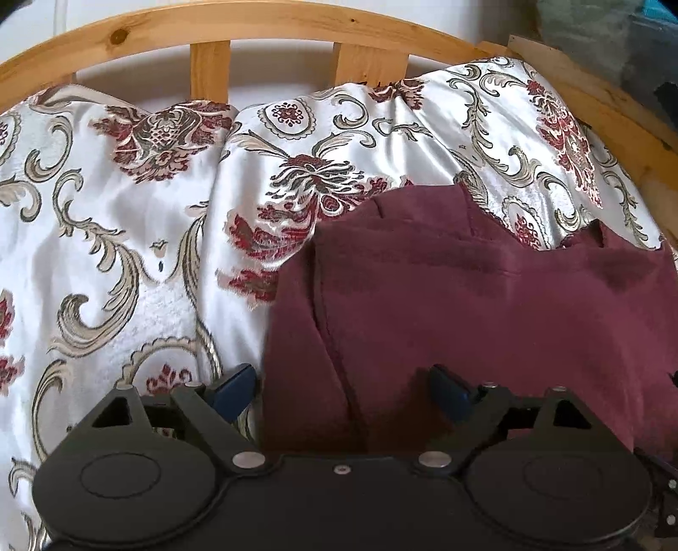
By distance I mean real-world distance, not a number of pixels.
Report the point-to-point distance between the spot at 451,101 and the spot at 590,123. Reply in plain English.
As the crow flies, the spot at 451,101 to the spot at 590,123 is 29.5cm.
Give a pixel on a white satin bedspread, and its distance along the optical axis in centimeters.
127,254, 17.9cm
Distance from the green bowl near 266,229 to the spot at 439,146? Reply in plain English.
I can't answer that: there isn't a green bowl in the photo.
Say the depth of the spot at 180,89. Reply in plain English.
The estimated depth of the spot at 180,89 from the camera is 28.0cm.
